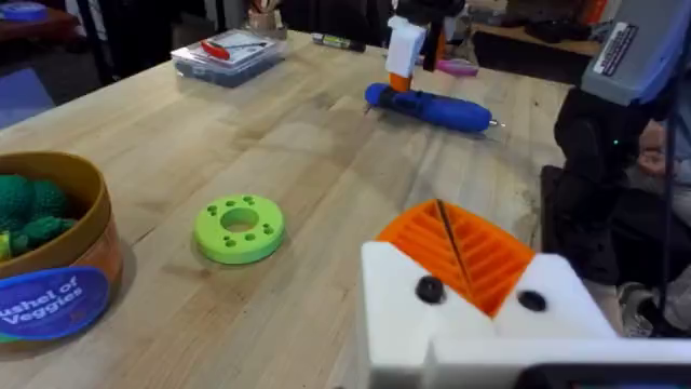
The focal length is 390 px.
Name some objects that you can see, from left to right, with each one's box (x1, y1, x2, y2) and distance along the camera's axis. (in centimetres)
- brown veggie bucket: [0, 151, 122, 350]; 25.8 cm
- green toy vegetable: [0, 175, 76, 260]; 29.4 cm
- clear plastic box: [172, 29, 287, 88]; 73.1 cm
- green ring: [194, 194, 284, 265]; 40.5 cm
- red tool: [201, 40, 230, 61]; 70.5 cm
- black marker: [312, 33, 366, 53]; 93.4 cm
- blue screwdriver: [365, 83, 503, 133]; 60.0 cm
- pink object: [436, 59, 478, 78]; 83.8 cm

